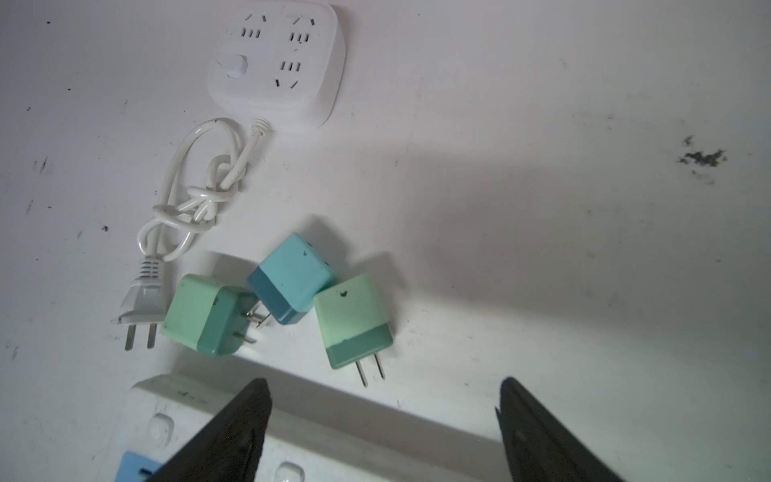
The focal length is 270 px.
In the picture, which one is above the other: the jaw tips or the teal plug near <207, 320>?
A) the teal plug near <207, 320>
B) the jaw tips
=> A)
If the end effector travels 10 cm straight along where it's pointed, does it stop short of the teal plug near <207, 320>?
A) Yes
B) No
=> B)
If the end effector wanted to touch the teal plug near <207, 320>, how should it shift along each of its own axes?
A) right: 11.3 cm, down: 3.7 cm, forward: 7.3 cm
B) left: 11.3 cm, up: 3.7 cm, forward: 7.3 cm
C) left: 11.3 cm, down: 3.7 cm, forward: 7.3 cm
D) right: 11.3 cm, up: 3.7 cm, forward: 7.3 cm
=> C)
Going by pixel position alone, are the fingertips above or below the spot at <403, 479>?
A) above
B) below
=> A)
